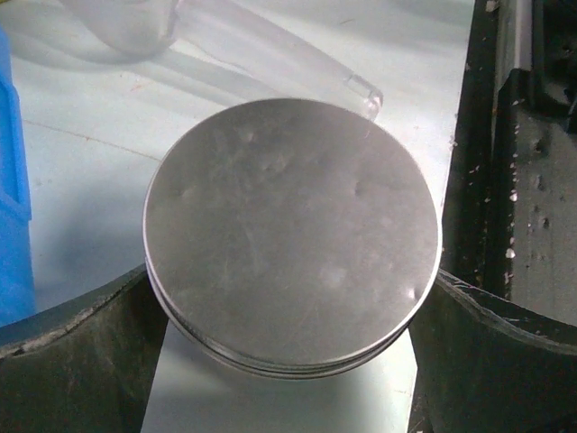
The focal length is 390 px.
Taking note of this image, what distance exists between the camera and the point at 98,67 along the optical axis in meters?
0.22

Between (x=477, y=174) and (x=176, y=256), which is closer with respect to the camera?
(x=176, y=256)

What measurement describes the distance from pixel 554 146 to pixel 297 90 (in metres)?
0.14

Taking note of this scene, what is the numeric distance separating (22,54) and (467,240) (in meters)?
0.26

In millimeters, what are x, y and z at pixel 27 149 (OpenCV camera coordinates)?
(-129, -33, 190)

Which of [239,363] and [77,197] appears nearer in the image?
[239,363]

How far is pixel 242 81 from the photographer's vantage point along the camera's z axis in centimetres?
22.2

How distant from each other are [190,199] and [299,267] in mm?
33

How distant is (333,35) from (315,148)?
0.17 m

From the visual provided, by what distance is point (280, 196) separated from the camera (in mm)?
103

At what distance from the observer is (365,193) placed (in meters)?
0.10

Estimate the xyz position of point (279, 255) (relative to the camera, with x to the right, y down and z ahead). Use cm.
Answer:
(-0.2, 1.0, 9.6)

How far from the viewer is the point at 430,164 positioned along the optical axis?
20.0 centimetres

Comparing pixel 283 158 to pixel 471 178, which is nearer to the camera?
pixel 283 158

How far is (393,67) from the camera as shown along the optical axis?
236 millimetres

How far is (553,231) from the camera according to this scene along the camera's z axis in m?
0.18

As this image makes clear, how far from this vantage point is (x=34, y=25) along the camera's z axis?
0.23m

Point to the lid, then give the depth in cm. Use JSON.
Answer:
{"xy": [291, 233], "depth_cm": 9.8}
